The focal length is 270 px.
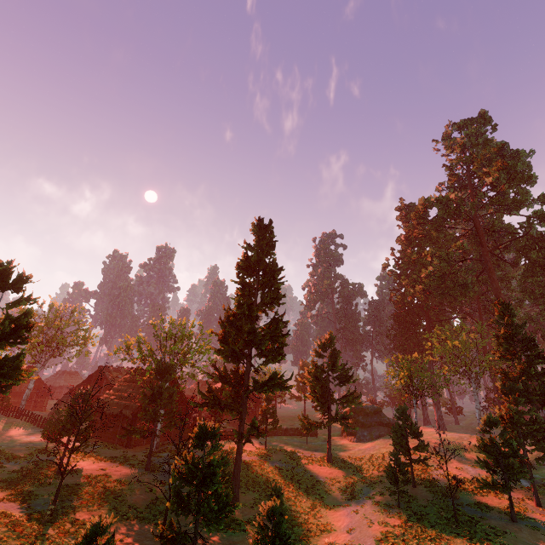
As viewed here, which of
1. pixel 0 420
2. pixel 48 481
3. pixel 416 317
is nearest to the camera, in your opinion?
pixel 48 481

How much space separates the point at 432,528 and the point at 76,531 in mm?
20332

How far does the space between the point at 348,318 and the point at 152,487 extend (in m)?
62.0

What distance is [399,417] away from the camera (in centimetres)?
2433

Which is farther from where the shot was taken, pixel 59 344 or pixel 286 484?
pixel 59 344

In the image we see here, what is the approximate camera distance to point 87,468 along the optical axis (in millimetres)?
22547

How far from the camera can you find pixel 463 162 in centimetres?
4881

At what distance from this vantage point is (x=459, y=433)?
1620 inches

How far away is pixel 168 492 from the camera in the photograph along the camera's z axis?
804 inches

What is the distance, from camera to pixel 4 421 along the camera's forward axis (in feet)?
114

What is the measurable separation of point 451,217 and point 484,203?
5.48 m

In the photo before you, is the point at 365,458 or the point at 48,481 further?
the point at 365,458

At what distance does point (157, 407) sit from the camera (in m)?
24.7

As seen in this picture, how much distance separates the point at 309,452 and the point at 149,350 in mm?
22613

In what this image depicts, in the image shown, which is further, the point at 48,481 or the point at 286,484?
the point at 286,484

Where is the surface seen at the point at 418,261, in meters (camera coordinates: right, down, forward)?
(26.21, -1.91, 48.91)

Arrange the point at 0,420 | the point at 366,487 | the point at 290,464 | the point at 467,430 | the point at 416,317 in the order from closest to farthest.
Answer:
the point at 366,487 < the point at 290,464 < the point at 0,420 < the point at 467,430 < the point at 416,317

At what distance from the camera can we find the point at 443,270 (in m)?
48.0

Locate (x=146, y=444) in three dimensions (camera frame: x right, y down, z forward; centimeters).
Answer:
(-1426, 1948, 3094)

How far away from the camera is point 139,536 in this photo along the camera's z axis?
1514 cm

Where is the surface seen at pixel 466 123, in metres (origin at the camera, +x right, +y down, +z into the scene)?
(36.88, -28.29, 51.88)

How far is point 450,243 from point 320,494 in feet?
161

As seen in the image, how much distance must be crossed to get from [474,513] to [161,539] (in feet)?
68.4
